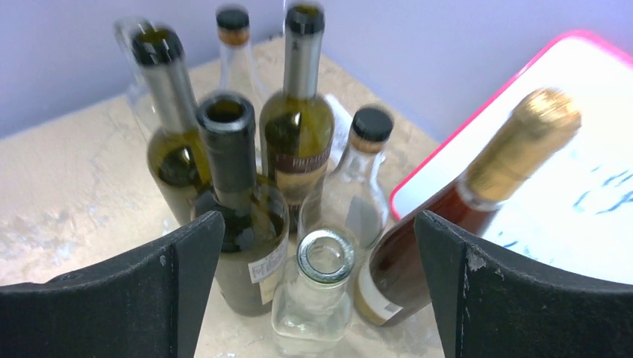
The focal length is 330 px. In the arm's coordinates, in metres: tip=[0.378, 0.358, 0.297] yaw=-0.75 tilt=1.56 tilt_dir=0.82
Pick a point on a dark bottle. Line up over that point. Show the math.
Dark bottle: at (245, 195)
Spot straight below the gripper: (313, 244)
Gap right in the image ≈ -0.044 m
Gap up in the image ≈ 0.044 m
Image right, in the arm's axes = (cos(yaw), sin(yaw)) = (cos(-0.75), sin(-0.75)) = (0.732, -0.682)
Image up, in the arm's axes = (-sin(yaw), cos(yaw)) = (0.682, 0.732)
Move = gap right × image right + gap up × image up = -0.044 × (0.732, -0.682) + 0.044 × (0.682, 0.732) = (-0.002, 0.062) m
Target = tip + move = (0.378, 0.358) + (-0.002, 0.062) = (0.376, 0.420) m
Distance to move = √((-0.002)² + 0.062²) = 0.062 m
Lined up before moving (within 0.02 m)? 0.062 ≥ 0.02, so no
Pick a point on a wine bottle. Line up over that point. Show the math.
Wine bottle: at (539, 130)
Spot straight below the gripper: (313, 244)
Gap right in the image ≈ 0.097 m
Gap up in the image ≈ 0.028 m
Image right, in the arm's axes = (cos(yaw), sin(yaw)) = (cos(-0.75), sin(-0.75)) = (0.732, -0.682)
Image up, in the arm's axes = (-sin(yaw), cos(yaw)) = (0.682, 0.732)
Move = gap right × image right + gap up × image up = 0.097 × (0.732, -0.682) + 0.028 × (0.682, 0.732) = (0.090, -0.046) m
Target = tip + move = (0.378, 0.358) + (0.090, -0.046) = (0.468, 0.312) m
Distance to move = √(0.090² + (-0.046)²) = 0.101 m
Lined up before moving (within 0.02 m)? 0.101 ≥ 0.02, so no
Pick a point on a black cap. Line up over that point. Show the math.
Black cap: at (304, 15)
Spot straight below the gripper: (313, 244)
Gap right in the image ≈ -0.014 m
Gap up in the image ≈ 0.151 m
Image right, in the arm's axes = (cos(yaw), sin(yaw)) = (cos(-0.75), sin(-0.75)) = (0.732, -0.682)
Image up, in the arm's axes = (-sin(yaw), cos(yaw)) = (0.682, 0.732)
Move = gap right × image right + gap up × image up = -0.014 × (0.732, -0.682) + 0.151 × (0.682, 0.732) = (0.093, 0.120) m
Target = tip + move = (0.378, 0.358) + (0.093, 0.120) = (0.471, 0.478) m
Distance to move = √(0.093² + 0.120²) = 0.152 m
Lined up before moving (within 0.02 m)? 0.152 ≥ 0.02, so no
